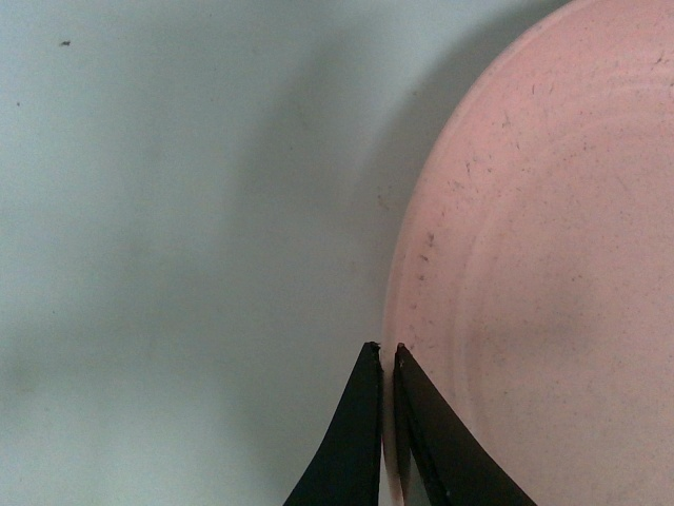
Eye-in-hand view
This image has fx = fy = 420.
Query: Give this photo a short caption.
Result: Gripper at the rim of a pink dish
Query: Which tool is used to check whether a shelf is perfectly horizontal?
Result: A spirit level
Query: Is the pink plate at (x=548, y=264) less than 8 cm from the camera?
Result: no
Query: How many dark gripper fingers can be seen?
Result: Two
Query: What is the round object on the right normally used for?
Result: Holding or serving food
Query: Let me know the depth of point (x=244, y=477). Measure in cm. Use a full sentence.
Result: The range from the camera to point (x=244, y=477) is 11.8 cm.
